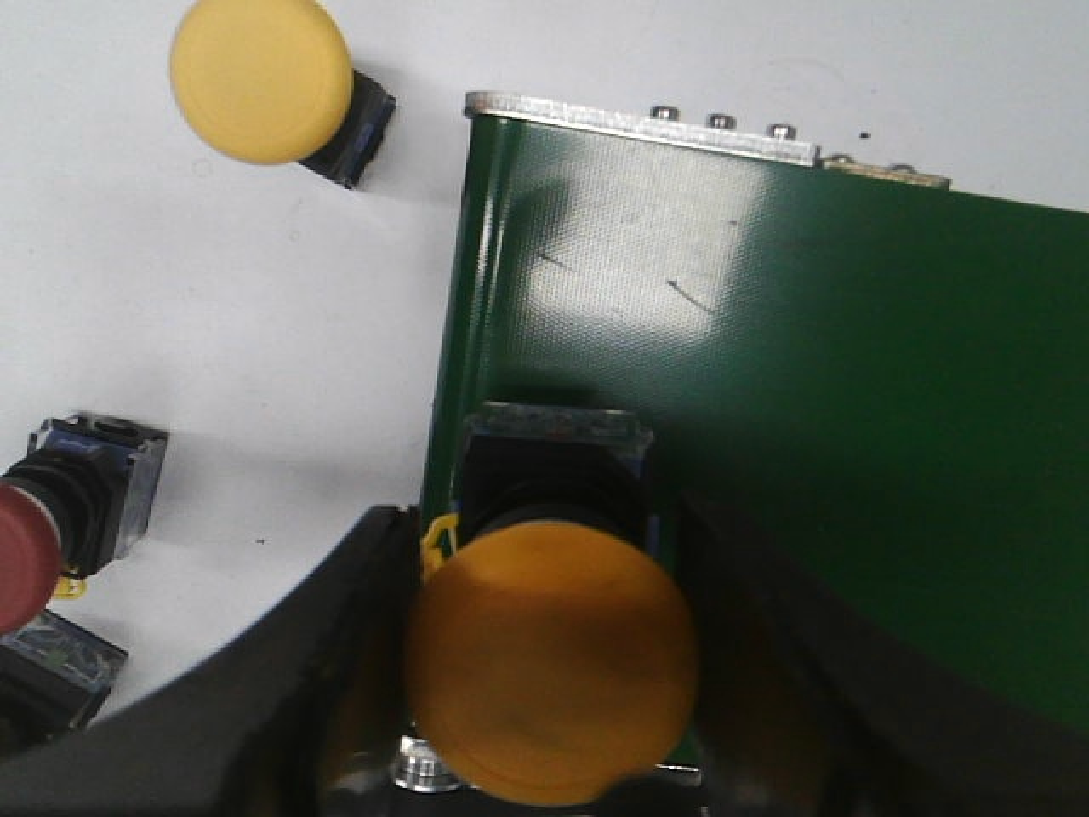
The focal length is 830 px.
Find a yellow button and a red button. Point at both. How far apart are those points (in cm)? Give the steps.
Yellow button: at (259, 67), depth ≈ 17.9 cm
Red button: at (28, 535), depth ≈ 19.3 cm
Offset across the image ≈ 11.8 cm
Depth offset = 19.3 − 17.9 = 1.4 cm
Distance = √(offset across the image² + depth offset²) = √(11.8² + 1.4²) = 11.9 cm
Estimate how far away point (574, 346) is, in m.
0.195
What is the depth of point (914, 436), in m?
0.203
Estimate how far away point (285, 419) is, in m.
0.266
